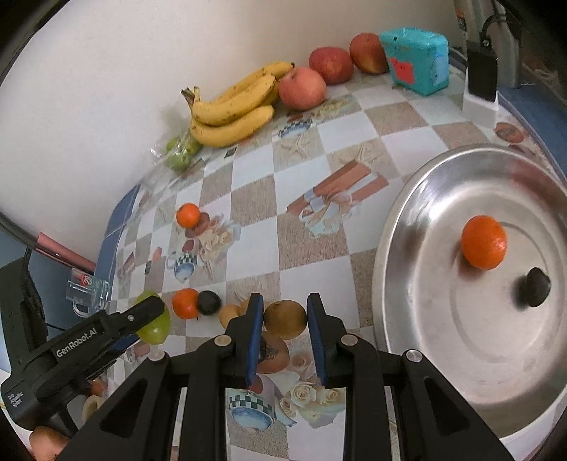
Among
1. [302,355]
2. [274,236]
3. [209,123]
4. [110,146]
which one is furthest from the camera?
[110,146]

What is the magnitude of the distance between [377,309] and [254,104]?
1.069 ft

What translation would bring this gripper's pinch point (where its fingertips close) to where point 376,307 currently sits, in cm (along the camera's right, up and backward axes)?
(5.7, -0.3, 0.7)

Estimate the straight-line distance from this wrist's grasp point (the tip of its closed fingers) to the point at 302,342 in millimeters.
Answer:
62

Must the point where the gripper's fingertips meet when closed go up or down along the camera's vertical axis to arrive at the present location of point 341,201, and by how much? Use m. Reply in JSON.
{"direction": "up", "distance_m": 0.077}

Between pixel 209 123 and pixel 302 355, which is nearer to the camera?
pixel 302 355

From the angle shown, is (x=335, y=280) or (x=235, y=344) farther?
(x=335, y=280)

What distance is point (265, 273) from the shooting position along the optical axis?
0.695 ft

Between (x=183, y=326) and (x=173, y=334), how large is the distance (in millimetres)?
24

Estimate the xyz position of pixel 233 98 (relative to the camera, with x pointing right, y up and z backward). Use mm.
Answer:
(-80, 234, -287)

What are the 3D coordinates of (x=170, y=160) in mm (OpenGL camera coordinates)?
(-224, 167, -370)

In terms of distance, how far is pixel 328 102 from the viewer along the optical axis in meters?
0.27

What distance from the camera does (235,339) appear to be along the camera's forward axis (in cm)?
8.1

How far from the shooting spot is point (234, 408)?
6.47 inches

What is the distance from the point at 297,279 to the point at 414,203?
4.68 inches

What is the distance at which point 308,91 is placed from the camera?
0.818 ft

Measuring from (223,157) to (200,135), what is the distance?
0.07 m

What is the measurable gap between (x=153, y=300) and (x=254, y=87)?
320mm

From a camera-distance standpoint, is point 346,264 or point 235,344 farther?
point 346,264

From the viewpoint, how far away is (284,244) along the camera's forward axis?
0.704 feet

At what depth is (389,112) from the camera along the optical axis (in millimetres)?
212

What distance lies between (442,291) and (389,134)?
17.3 centimetres

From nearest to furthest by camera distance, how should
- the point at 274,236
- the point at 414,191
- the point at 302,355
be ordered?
1. the point at 414,191
2. the point at 302,355
3. the point at 274,236

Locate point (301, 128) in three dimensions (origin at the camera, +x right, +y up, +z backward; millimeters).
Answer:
(26, 159, -271)

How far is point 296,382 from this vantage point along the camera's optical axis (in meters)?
0.15

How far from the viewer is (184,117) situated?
0.42 meters

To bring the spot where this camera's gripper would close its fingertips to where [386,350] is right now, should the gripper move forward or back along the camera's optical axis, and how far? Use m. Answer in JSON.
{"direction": "back", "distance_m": 0.020}
